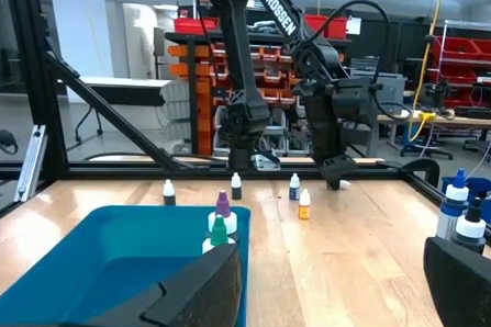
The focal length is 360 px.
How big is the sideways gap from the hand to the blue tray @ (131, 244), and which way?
221 millimetres left
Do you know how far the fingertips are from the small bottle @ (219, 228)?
approximately 199 millimetres
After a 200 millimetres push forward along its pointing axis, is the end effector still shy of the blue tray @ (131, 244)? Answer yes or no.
yes
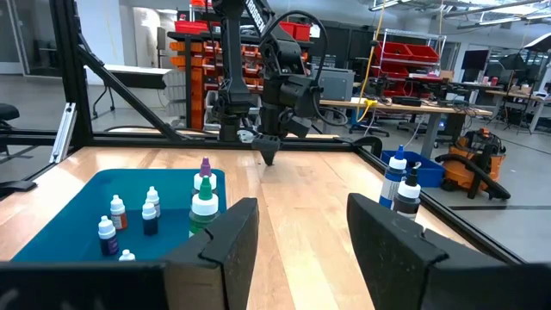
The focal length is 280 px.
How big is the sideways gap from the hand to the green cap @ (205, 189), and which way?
86 millimetres left
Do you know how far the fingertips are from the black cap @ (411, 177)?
approximately 326 millimetres
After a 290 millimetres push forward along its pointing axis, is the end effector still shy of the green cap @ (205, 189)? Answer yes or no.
no
